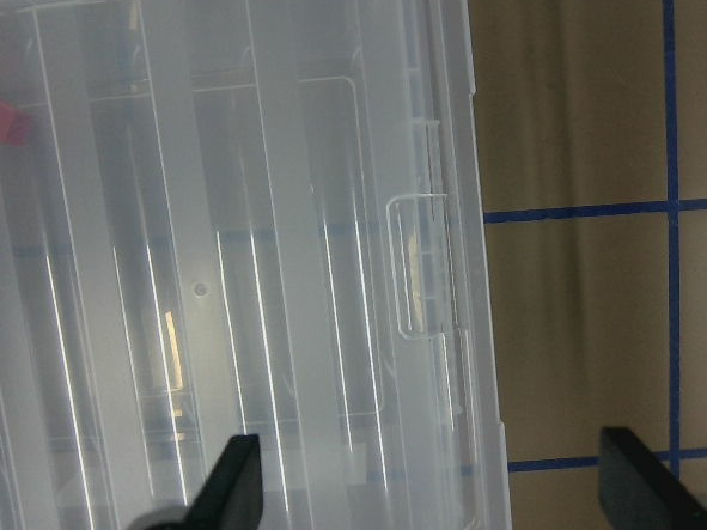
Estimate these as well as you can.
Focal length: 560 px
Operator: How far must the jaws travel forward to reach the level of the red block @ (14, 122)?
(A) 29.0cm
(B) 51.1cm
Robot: A
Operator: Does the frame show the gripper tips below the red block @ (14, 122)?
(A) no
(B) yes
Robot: B
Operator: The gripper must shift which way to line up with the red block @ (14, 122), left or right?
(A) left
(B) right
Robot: A
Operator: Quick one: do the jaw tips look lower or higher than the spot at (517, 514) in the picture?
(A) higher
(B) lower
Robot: A
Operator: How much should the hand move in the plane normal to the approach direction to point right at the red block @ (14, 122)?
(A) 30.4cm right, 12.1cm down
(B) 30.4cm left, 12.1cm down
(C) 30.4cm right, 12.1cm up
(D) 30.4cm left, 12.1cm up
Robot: D
